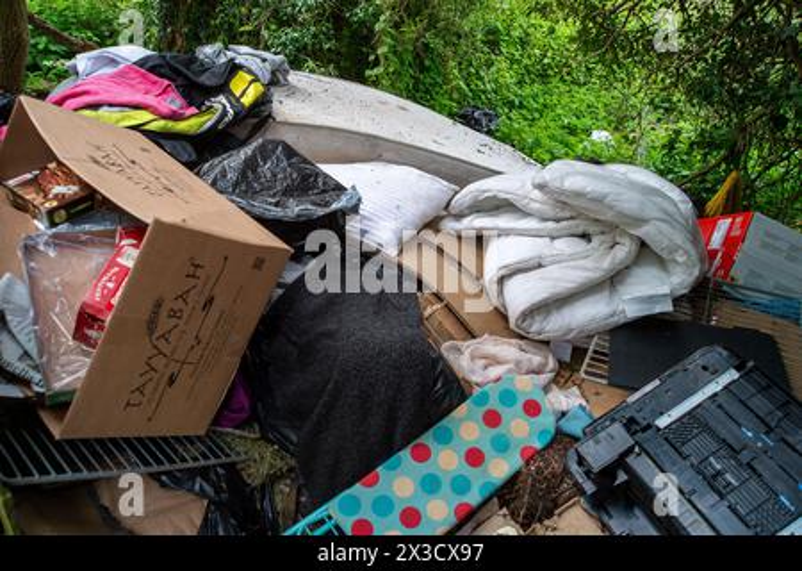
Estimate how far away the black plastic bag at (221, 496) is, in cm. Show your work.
Edge pixels: (160, 485), (270, 485)
True size ≈ 26.8 cm
Apparent size = 270 - 160 = 110 px
Focal length ≈ 630 px
Depth = focal length * true size / apparent size = 630 * 26.8 / 110 = 153.5 cm
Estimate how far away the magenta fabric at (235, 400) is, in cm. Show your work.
Edge pixels: (242, 374), (217, 427)
True size ≈ 15.5 cm
Apparent size = sqrt((242 - 217)^2 + (427 - 374)^2) = 59 px
Depth = focal length * true size / apparent size = 630 * 15.5 / 59 = 165.5 cm
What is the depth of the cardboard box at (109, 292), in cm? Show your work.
Edge pixels: (134, 225), (80, 343)
True size ≈ 27.5 cm
Apparent size = sqrt((134 - 80)^2 + (343 - 225)^2) = 130 px
Depth = focal length * true size / apparent size = 630 * 27.5 / 130 = 133.3 cm
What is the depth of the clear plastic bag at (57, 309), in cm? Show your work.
Edge pixels: (65, 230), (73, 393)
True size ≈ 36.5 cm
Apparent size = sqrt((73 - 65)^2 + (393 - 230)^2) = 163 px
Depth = focal length * true size / apparent size = 630 * 36.5 / 163 = 141.1 cm
